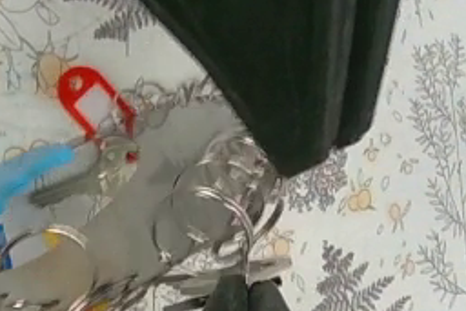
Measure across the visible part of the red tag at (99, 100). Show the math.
Real span ≈ 2.1 cm
Endpoints: (78, 122), (113, 87)
Span in pixels = sqrt((113 - 78)^2 + (122 - 87)^2) = 49 px
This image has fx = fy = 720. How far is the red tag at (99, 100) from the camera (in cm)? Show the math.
Distance from the camera = focal length * real span / span in pixels = 720 * 2.1 / 49 = 30.9 cm
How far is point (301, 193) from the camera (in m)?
0.360
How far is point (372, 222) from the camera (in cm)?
38.7
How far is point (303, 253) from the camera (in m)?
0.361
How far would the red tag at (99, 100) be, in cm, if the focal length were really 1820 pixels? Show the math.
Distance from the camera = focal length * real span / span in pixels = 1820 * 2.1 / 49 = 78.0 cm
